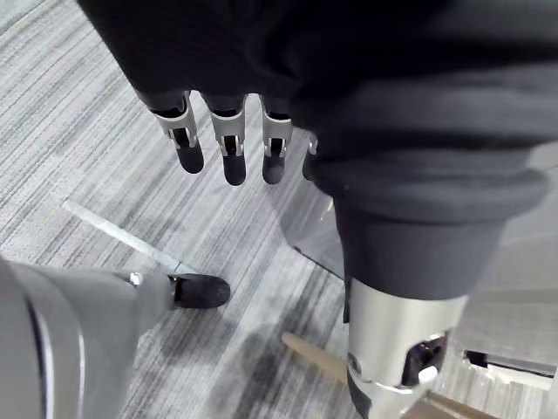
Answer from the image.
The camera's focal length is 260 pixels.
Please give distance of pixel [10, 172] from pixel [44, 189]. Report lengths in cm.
7.2 cm

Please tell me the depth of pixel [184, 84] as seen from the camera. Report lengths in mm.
77 mm

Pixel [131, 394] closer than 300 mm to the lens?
no

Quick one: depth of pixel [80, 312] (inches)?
7.7 in

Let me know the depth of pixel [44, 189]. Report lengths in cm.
51.9 cm

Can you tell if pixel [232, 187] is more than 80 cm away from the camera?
no

